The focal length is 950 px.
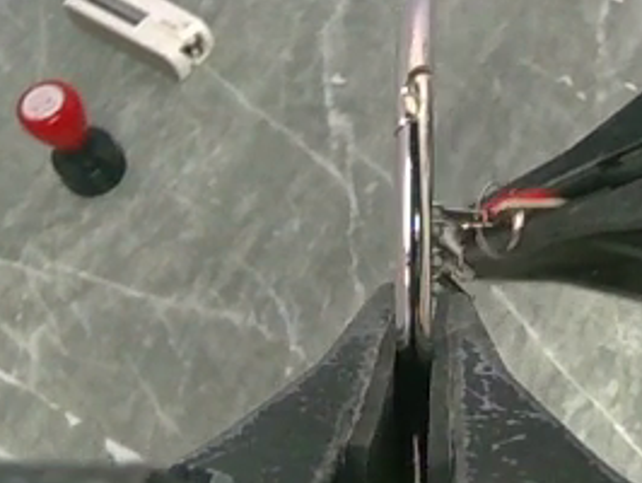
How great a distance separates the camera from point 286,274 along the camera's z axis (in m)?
0.559

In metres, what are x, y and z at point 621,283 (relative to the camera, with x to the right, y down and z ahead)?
(0.081, 0.011, 0.246)

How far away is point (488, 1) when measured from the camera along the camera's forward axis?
2.053ft

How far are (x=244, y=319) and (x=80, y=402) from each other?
0.098 m

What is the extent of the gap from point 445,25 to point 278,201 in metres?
0.169

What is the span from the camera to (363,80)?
0.613 m

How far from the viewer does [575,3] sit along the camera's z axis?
0.611 m

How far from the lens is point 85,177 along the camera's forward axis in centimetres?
59.7

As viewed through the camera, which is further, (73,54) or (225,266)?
(73,54)

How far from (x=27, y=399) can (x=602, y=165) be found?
41.6 cm

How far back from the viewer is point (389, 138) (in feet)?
1.930

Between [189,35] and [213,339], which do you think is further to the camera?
[189,35]

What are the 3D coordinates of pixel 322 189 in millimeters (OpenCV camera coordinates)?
(2, -32, 581)

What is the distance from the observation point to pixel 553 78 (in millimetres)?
586

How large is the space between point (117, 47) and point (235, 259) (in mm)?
191

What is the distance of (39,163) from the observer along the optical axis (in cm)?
63.1

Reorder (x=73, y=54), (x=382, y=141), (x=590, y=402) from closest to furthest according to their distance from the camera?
(x=590, y=402), (x=382, y=141), (x=73, y=54)

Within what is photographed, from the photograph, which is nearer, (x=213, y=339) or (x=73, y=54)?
(x=213, y=339)

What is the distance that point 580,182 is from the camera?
22.8cm

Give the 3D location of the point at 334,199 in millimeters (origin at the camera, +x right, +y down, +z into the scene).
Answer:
(9, -26, 576)

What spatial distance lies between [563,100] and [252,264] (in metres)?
0.216

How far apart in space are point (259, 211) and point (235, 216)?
0.015 metres

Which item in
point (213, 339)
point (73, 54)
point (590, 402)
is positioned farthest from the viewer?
point (73, 54)
